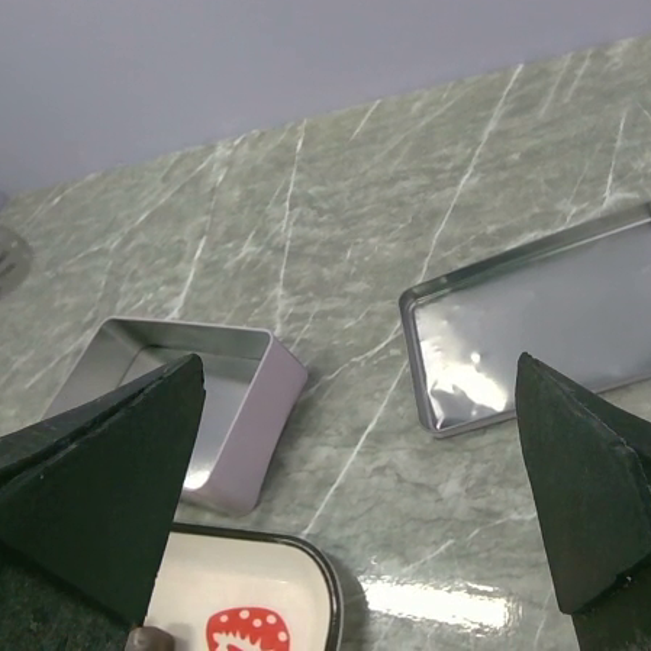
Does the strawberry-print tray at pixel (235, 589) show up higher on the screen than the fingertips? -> No.
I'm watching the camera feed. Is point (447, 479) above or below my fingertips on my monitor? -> Point (447, 479) appears below the fingertips in the photo.
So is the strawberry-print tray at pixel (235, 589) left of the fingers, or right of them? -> Easy: left.
